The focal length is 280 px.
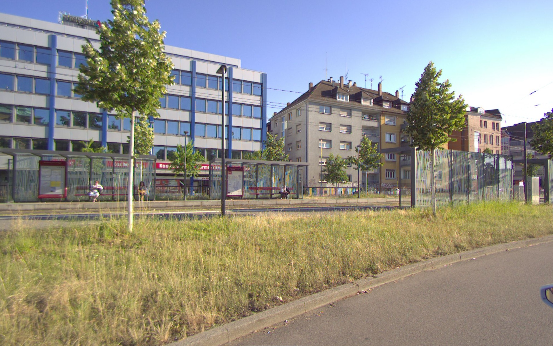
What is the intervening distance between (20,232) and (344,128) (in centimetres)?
4749

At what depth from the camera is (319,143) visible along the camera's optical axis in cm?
4755

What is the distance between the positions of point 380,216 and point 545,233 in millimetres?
4319

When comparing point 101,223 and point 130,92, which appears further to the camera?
point 101,223

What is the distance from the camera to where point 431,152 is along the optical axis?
12.6m

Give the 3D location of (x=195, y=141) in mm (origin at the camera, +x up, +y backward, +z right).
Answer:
(4341, -38523, -11290)

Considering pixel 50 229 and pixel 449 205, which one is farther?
pixel 449 205

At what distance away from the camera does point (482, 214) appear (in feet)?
35.2

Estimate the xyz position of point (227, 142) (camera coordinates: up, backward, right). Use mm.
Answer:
(4512, -40112, -7246)

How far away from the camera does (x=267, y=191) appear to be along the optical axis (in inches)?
855

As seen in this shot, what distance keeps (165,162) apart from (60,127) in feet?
38.3

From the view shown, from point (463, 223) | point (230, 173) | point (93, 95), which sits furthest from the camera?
point (230, 173)

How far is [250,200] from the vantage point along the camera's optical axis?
18637 millimetres

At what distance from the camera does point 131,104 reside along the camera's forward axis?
6.44 meters

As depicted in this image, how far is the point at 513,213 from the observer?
11278 mm

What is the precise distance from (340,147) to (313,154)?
18.5 feet

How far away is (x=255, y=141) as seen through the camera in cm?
4212

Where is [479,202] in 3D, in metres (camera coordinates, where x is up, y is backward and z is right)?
(-1.16, -12.55, 8.89)

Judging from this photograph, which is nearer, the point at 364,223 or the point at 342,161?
the point at 364,223

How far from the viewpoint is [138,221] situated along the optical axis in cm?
659

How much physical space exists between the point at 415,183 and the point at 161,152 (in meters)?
32.8

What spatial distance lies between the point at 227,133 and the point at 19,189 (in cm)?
2612

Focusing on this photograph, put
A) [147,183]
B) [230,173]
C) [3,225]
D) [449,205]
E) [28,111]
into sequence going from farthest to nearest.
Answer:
[28,111] → [230,173] → [147,183] → [449,205] → [3,225]
